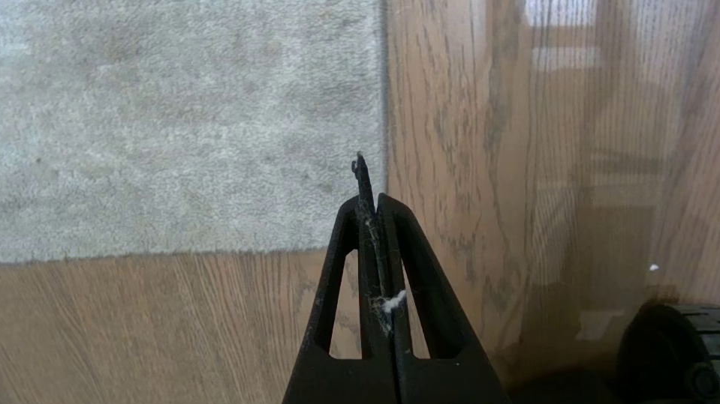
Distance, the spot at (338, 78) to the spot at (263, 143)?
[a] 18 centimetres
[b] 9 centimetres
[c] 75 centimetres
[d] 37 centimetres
b
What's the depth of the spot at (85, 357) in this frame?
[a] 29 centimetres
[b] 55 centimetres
b
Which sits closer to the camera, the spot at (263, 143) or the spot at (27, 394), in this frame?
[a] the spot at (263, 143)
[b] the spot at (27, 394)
a
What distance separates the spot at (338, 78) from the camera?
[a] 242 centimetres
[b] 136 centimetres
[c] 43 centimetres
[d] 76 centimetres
c
